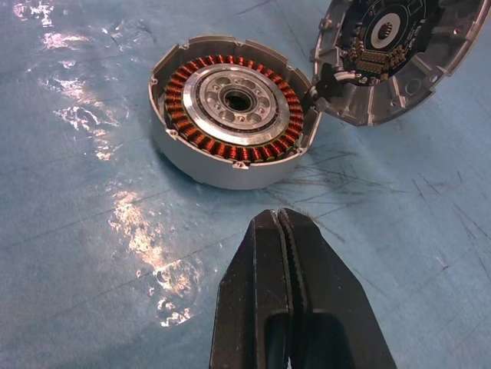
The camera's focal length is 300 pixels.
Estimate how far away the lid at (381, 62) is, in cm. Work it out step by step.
Physical size ~ 7.9 cm
Edge pixels: (313, 62), (459, 62)
Apparent size = 459 - 313 = 146 px
Depth = focal length * physical size / apparent size = 300 * 7.9 / 146 = 16.2 cm
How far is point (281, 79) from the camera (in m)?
0.196
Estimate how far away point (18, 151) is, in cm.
15.9
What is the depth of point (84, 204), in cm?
15.3
